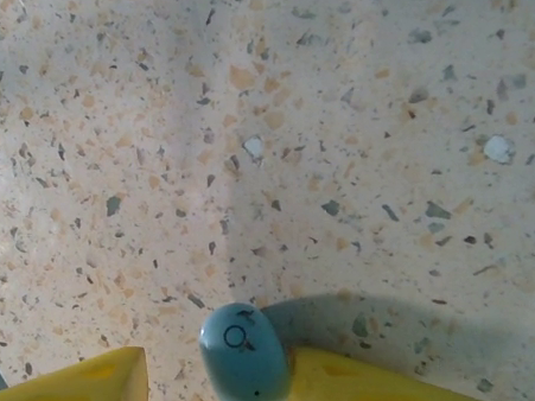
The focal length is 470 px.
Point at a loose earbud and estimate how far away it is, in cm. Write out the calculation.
Position in the image: (243, 360)
Opposite edges: (211, 383), (287, 359)
Size in the image = √((287 − 211)² + (383 − 359)²) = 80 px
True size ≈ 1.5 cm
Distance from the camera = focal length × true size ÷ size in the image = 470 × 1.5 ÷ 80 = 8.8 cm
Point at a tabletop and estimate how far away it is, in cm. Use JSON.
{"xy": [325, 86], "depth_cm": 8.5}
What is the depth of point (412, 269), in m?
0.082
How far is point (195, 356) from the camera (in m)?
0.102
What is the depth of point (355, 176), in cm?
8.4
